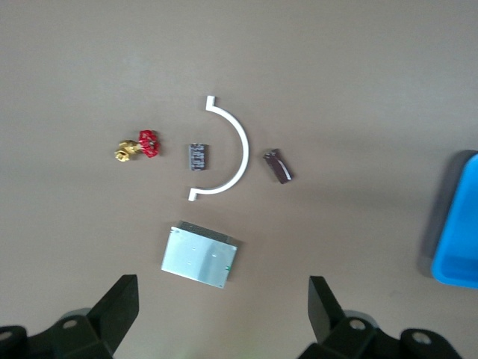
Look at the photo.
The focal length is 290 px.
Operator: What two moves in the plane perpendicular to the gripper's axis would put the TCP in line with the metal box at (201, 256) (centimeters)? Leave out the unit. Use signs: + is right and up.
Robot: (-7, -12)
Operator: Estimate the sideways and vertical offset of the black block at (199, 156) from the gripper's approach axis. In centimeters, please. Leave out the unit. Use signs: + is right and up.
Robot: (-7, 8)
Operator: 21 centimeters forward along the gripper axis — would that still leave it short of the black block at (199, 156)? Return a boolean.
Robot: True
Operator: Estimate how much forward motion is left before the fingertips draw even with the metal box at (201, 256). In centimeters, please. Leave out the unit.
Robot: 39
